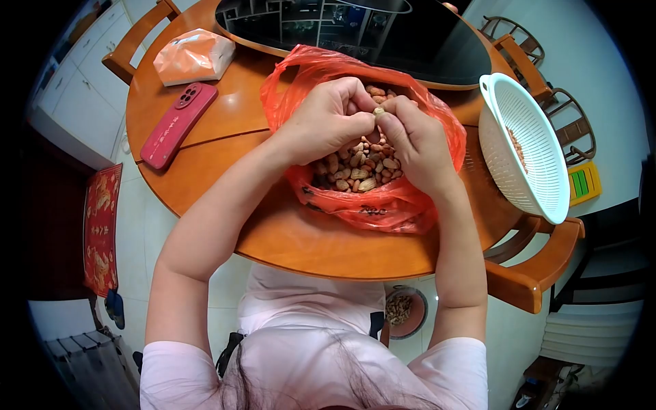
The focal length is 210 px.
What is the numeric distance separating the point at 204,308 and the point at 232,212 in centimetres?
15.1

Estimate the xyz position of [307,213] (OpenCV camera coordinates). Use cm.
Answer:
(-3.4, 0.6, 26.5)

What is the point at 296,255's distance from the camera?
0.255 m

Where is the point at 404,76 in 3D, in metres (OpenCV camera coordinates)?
(0.092, -0.173, 0.225)

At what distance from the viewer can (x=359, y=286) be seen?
512 mm

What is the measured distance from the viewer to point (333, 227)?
0.879ft

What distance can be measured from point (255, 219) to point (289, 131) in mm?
130

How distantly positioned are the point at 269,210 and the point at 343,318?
13.36 inches

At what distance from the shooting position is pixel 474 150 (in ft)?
1.104

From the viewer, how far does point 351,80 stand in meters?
0.181

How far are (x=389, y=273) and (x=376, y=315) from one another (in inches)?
9.98

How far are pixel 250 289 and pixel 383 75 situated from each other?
0.505 m

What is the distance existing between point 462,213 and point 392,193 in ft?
0.296

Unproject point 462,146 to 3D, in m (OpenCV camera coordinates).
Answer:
(0.173, -0.083, 0.236)

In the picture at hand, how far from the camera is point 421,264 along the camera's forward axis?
0.273 m

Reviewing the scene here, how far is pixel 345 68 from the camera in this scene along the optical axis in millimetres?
245

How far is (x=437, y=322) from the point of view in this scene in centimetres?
26.8

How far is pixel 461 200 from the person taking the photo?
0.688 feet
